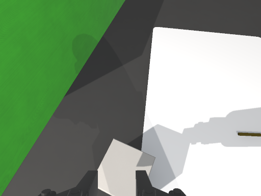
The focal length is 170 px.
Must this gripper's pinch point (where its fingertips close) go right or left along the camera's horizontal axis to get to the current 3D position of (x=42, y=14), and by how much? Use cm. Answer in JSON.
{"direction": "left", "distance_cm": 24.1}

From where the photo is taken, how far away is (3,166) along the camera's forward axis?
495 mm

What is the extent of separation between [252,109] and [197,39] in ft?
0.53

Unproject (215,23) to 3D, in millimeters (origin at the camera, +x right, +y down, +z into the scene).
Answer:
(182, -159, 363)

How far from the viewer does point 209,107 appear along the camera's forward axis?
0.25m

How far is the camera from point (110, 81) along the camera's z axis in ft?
0.90

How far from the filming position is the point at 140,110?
246 millimetres

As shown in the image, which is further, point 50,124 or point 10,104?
point 10,104

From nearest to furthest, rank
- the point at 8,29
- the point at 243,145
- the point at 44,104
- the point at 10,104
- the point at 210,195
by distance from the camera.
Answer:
the point at 210,195 < the point at 243,145 < the point at 8,29 < the point at 10,104 < the point at 44,104

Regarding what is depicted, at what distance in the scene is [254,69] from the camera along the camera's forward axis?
0.954 feet

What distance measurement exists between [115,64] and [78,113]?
106 mm

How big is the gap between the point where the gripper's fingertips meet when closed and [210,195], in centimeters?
12.8

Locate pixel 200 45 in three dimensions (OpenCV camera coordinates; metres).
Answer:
(0.133, -0.099, 0.321)

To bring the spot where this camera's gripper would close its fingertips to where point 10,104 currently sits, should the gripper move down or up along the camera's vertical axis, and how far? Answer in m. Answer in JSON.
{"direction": "up", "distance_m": 0.043}

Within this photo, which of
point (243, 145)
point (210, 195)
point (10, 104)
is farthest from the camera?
point (10, 104)

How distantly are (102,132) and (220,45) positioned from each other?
27.3 cm

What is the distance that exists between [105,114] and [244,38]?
0.31m

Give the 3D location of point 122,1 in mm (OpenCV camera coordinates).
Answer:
(-48, -626, 1095)

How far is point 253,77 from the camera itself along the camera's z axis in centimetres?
28.1

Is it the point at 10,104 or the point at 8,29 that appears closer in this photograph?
the point at 8,29

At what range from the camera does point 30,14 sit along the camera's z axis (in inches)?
17.42

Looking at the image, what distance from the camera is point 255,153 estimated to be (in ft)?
0.70

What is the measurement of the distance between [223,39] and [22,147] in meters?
0.64

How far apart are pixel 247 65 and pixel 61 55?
1.866 ft

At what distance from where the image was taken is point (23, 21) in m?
0.43

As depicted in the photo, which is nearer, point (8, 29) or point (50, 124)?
point (50, 124)

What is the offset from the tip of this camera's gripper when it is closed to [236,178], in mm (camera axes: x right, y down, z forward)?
(133, 34, 76)
